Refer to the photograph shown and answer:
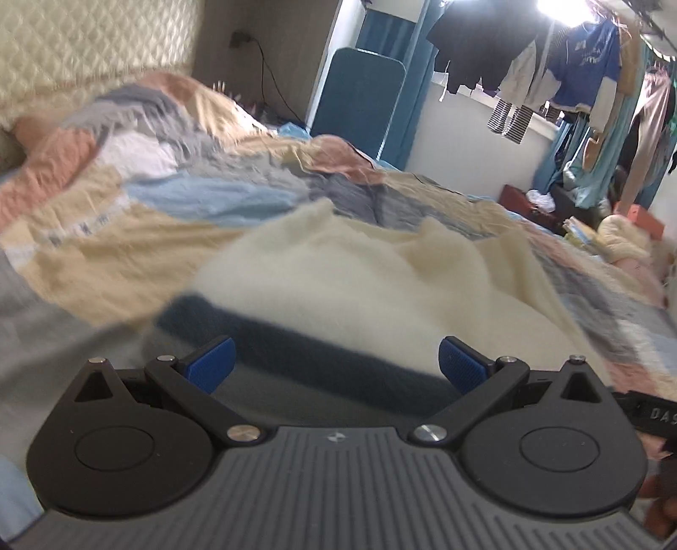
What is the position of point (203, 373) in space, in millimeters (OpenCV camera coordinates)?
(-51, 40, 106)

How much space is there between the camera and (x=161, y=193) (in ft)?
1.47

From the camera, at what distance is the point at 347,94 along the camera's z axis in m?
1.34

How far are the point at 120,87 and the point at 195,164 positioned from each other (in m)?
0.33

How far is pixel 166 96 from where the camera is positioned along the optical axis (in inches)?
24.08

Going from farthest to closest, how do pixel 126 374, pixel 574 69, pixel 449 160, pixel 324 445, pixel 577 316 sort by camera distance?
pixel 449 160
pixel 574 69
pixel 577 316
pixel 126 374
pixel 324 445

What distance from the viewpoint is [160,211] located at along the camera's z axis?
40.5 cm

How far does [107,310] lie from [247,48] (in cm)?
149.2

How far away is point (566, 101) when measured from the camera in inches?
45.33

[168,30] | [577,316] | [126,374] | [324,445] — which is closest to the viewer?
[324,445]

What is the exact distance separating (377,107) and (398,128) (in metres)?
0.78

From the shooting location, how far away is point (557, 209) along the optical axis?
1747 mm

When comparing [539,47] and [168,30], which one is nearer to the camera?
[168,30]

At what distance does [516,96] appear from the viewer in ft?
4.50

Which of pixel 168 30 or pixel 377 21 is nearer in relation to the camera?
pixel 168 30

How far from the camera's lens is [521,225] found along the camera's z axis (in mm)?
766

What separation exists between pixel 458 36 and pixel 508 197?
1296 millimetres

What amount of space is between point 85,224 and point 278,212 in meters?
0.29

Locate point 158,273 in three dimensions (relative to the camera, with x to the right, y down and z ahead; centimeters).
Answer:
(-19.2, 0.7, 29.6)

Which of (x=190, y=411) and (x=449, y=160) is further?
(x=449, y=160)

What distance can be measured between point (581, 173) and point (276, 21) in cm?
176.2

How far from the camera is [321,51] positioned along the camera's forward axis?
1.22 meters

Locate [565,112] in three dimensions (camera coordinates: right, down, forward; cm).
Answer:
(123.1, -83.6, 124.5)
